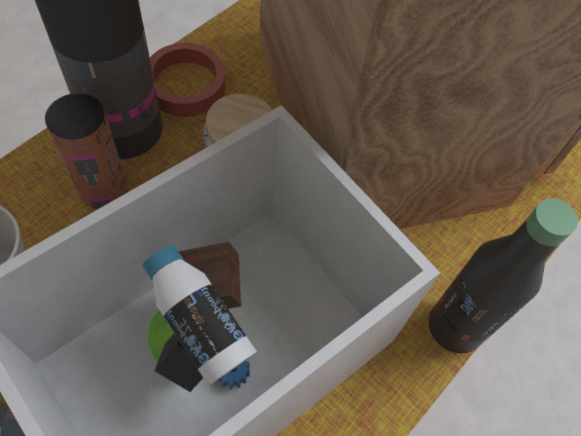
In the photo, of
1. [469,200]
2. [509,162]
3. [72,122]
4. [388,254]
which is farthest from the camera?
[469,200]

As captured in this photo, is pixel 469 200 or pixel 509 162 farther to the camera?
pixel 469 200

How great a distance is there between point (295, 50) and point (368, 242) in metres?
0.226

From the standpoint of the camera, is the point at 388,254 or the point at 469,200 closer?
the point at 388,254

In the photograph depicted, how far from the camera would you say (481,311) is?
520mm

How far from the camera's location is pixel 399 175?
1.873 feet

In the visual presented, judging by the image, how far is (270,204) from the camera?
2.154 feet

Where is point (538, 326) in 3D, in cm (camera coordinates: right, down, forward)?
(59.8, 26.2, 145.3)

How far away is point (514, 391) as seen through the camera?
137.2 centimetres

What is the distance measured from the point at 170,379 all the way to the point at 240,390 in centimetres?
9.9

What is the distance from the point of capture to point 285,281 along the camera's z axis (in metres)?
0.635

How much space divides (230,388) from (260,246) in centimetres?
15.4

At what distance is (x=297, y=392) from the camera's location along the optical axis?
44.7 cm

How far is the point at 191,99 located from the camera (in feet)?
2.354

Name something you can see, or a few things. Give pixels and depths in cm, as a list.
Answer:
- bottle [499,278]: 48.1 cm

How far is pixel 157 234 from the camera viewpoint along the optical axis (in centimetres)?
54.3

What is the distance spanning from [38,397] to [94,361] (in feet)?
0.380

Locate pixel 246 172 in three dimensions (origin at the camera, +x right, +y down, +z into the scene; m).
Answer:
(-0.041, -0.042, 0.567)
